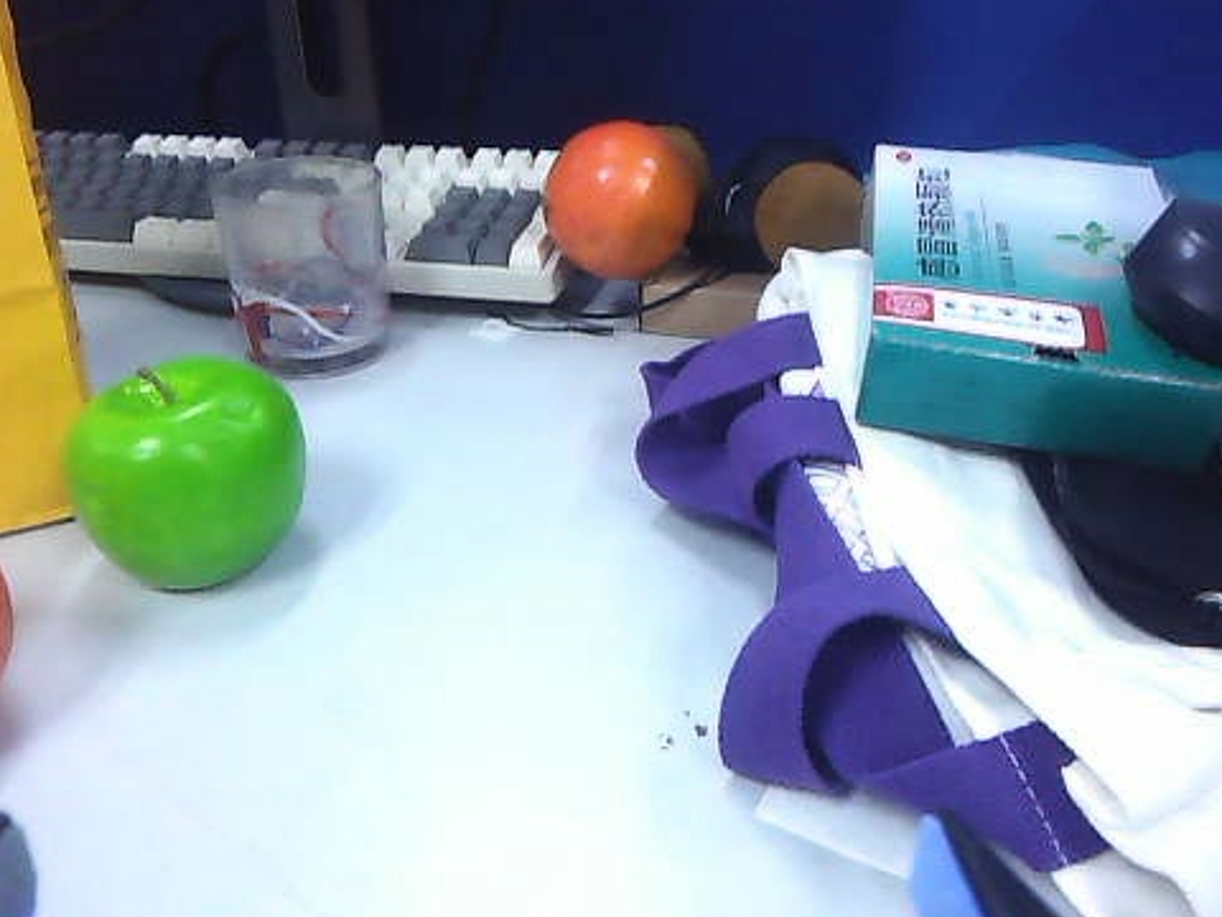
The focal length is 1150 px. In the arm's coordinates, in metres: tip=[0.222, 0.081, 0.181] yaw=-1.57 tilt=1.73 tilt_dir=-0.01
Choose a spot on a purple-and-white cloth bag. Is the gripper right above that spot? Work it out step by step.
Purple-and-white cloth bag: at (950, 612)
Where the gripper would land: below the image
Gap right in the image ≈ 0.100 m
Gap up in the image ≈ 0.189 m
Image right, in the arm's axes = (cos(yaw), sin(yaw)) = (cos(-1.57), sin(-1.57)) = (0.001, -1.000)
Image up, in the arm's axes = (-sin(yaw), cos(yaw)) = (1.000, 0.001)
Move = gap right × image right + gap up × image up = 0.100 × (0.001, -1.000) + 0.189 × (1.000, 0.001) = (0.189, -0.100) m
Goal = tip + move = (0.222, 0.081) + (0.189, -0.100) = (0.411, -0.019) m
Length of the move = √(0.189² + (-0.100)²) = 0.214 m
Lined up (within 0.02 m)? 0.214 ≥ 0.02, so no
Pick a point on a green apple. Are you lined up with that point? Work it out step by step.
Green apple: at (187, 472)
Where the gripper would land: below the image
Gap right in the image ≈ -0.127 m
Gap up in the image ≈ 0.260 m
Image right, in the arm's axes = (cos(yaw), sin(yaw)) = (cos(-1.57), sin(-1.57)) = (0.001, -1.000)
Image up, in the arm's axes = (-sin(yaw), cos(yaw)) = (1.000, 0.001)
Move = gap right × image right + gap up × image up = -0.127 × (0.001, -1.000) + 0.260 × (1.000, 0.001) = (0.260, 0.127) m
Goal = tip + move = (0.222, 0.081) + (0.260, 0.127) = (0.482, 0.208) m
Length of the move = √(0.260² + 0.127²) = 0.289 m
Lined up (within 0.02 m)? 0.289 ≥ 0.02, so no
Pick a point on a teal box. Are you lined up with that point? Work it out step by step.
Teal box: at (1027, 294)
Where the gripper would land: below the image
Gap right in the image ≈ 0.146 m
Gap up in the image ≈ 0.287 m
Image right, in the arm's axes = (cos(yaw), sin(yaw)) = (cos(-1.57), sin(-1.57)) = (0.001, -1.000)
Image up, in the arm's axes = (-sin(yaw), cos(yaw)) = (1.000, 0.001)
Move = gap right × image right + gap up × image up = 0.146 × (0.001, -1.000) + 0.287 × (1.000, 0.001) = (0.287, -0.146) m
Goal = tip + move = (0.222, 0.081) + (0.287, -0.146) = (0.509, -0.065) m
Length of the move = √(0.287² + (-0.146)²) = 0.322 m
Lined up (within 0.02 m)? 0.322 ≥ 0.02, so no
